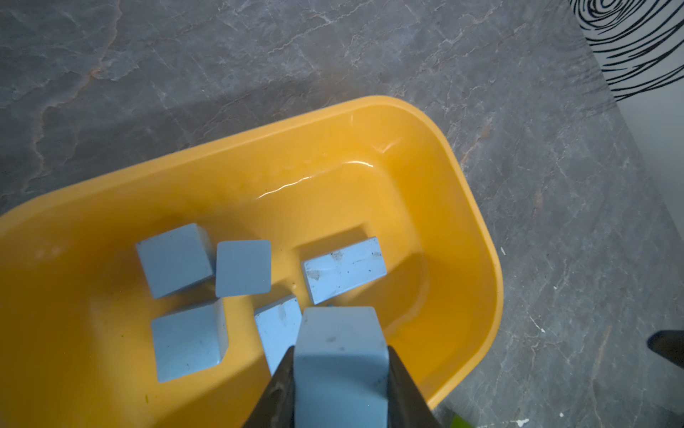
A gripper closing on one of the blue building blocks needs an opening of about 2.9 cm.
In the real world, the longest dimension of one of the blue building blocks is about 6.0 cm.
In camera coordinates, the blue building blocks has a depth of 17.3 cm.
